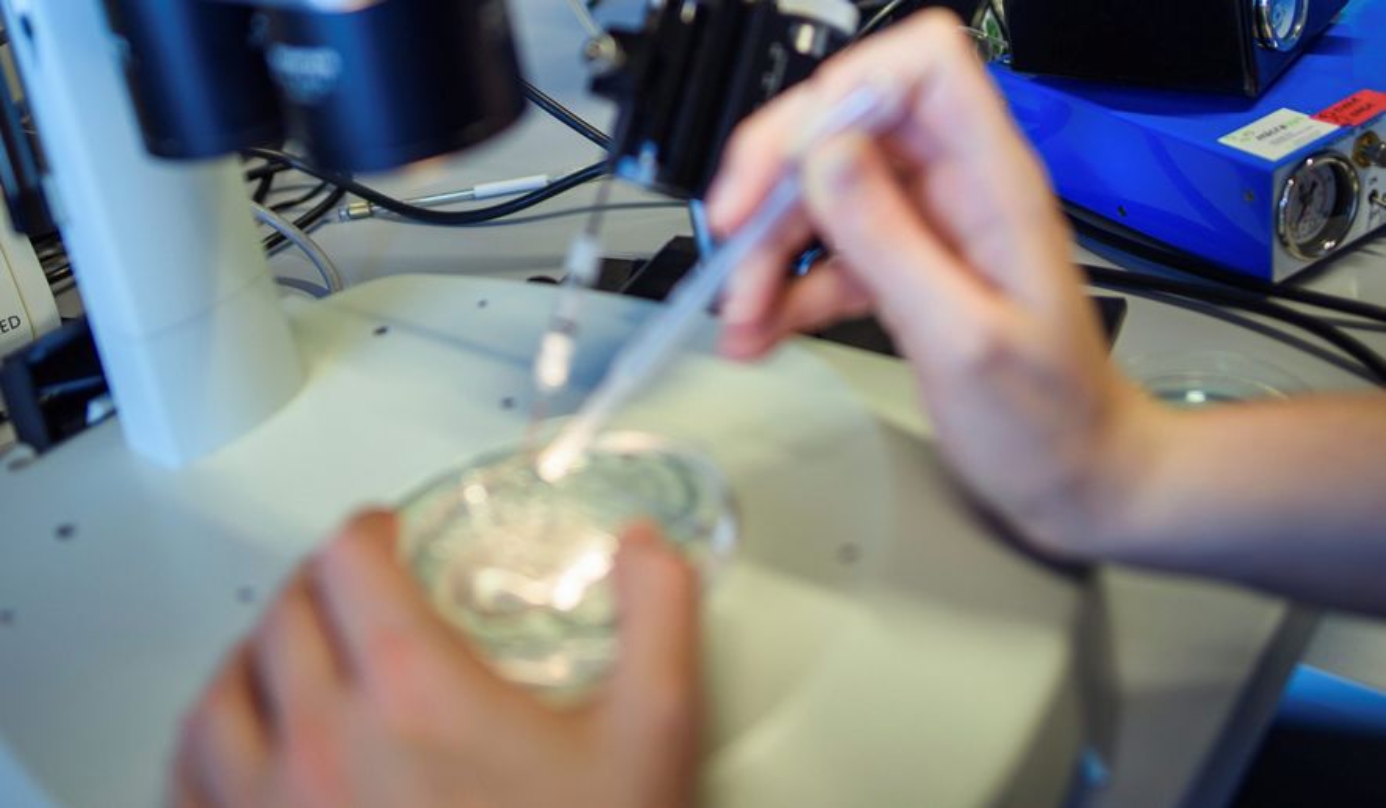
Planning a pinch grasp on the petri dish located at (556, 548): how wide is it? I'd estimate 3.2 in.
I want to know how far the petri dish located at (556, 548) is from the camera. Roughly 17.9 in.
Estimate depth: the pipette located at (710, 281). It's about 19.1 in away.
how far is the pipette located at (710, 281) from the petri dish located at (556, 548) in real life Straight line: 3.4 in.
